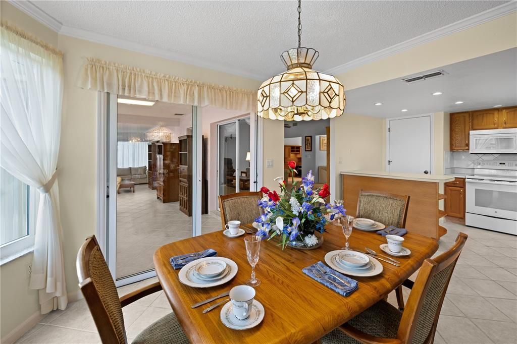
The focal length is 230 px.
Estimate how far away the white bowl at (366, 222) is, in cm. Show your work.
Opposite edges: (355, 222), (375, 223)
True size across the line of sight: about 16.3 cm
Apparent size = sqrt((375 - 355)^2 + (223 - 222)^2) = 20 px
Distance from the camera = focal length * true size / apparent size = 230 * 16.3 / 20 = 187.4 cm
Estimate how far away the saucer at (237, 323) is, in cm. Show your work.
Opposite edges: (220, 316), (264, 314)
True size across the line of sight: about 16.1 cm
Apparent size = sqrt((264 - 220)^2 + (316 - 314)^2) = 44 px
Distance from the camera = focal length * true size / apparent size = 230 * 16.1 / 44 = 84.2 cm
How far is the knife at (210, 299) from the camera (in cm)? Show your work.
Opposite edges: (191, 307), (229, 292)
True size across the line of sight: about 16.9 cm
Apparent size = sqrt((229 - 191)^2 + (307 - 292)^2) = 41 px
Distance from the camera = focal length * true size / apparent size = 230 * 16.9 / 41 = 94.8 cm
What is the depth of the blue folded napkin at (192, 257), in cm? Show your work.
Opposite edges: (170, 265), (215, 250)
True size across the line of sight: about 26.2 cm
Apparent size = sqrt((215 - 170)^2 + (265 - 250)^2) = 47 px
Distance from the camera = focal length * true size / apparent size = 230 * 26.2 / 47 = 128.2 cm
